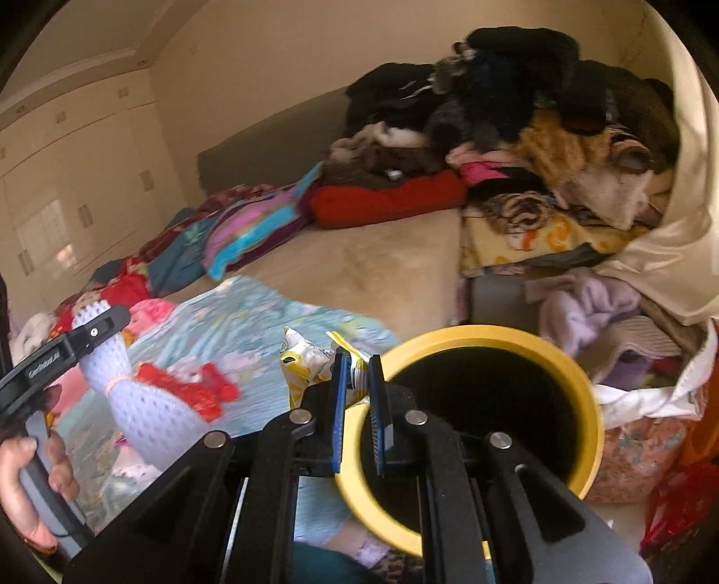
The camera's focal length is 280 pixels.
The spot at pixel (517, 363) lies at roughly 29 centimetres from the camera.
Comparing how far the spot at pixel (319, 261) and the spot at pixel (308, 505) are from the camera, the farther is the spot at pixel (319, 261).
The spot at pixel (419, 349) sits 33 centimetres from the camera.
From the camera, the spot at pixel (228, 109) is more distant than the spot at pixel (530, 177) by 111 centimetres.
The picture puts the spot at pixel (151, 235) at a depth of 228 centimetres.
